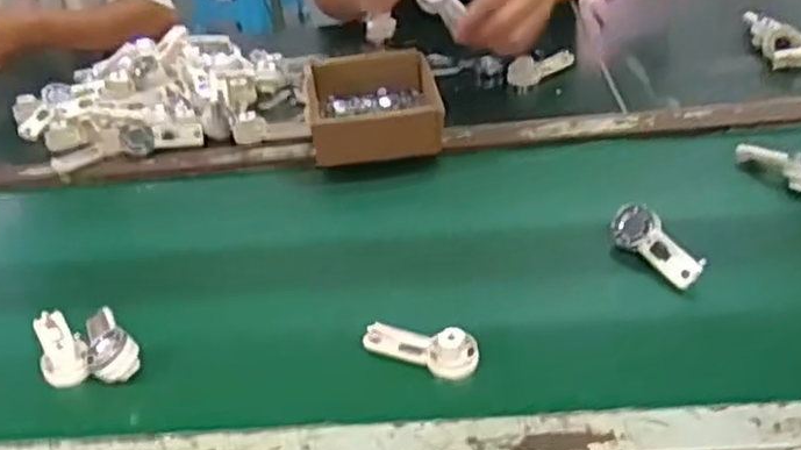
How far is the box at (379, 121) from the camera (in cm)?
91.3
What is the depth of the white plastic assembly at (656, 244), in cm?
70.2
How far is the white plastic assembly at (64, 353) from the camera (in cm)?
67.6
